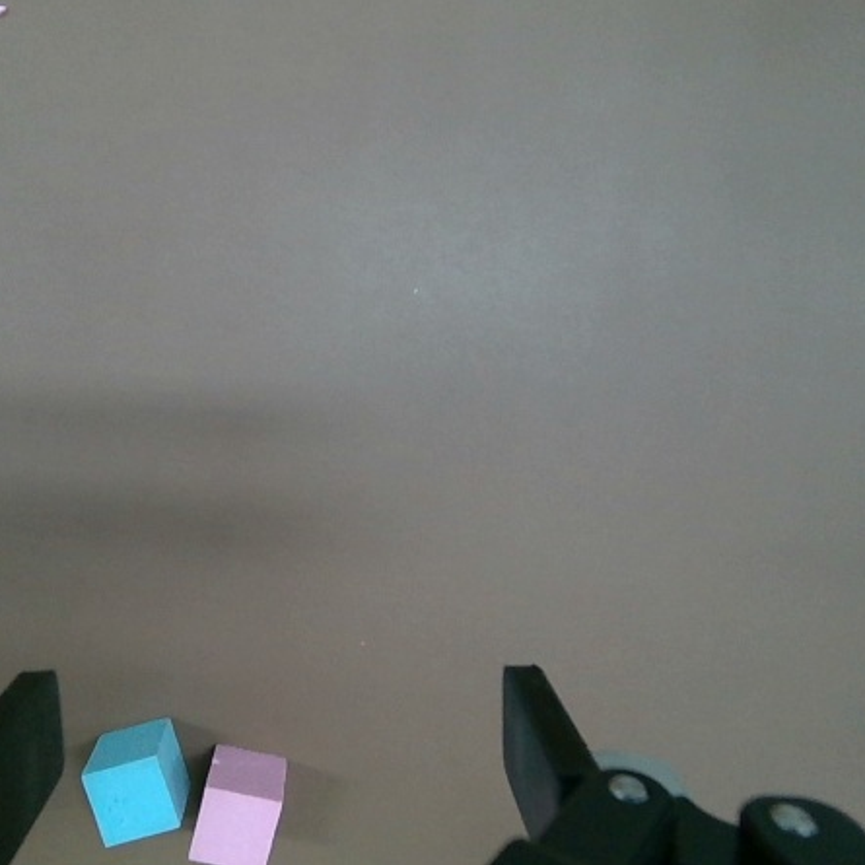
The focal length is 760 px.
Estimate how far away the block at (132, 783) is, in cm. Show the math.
Physical span ≈ 7.4 cm
Edge pixels: (88, 795), (185, 769)
Span in pixels = √((185 − 88)² + (795 − 769)²) = 100 px
Distance from the camera = focal length × physical span ÷ span in pixels = 760 × 7.4 ÷ 100 = 56.2 cm
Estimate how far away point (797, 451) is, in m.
0.587
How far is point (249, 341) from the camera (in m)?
0.576
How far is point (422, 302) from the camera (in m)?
0.574
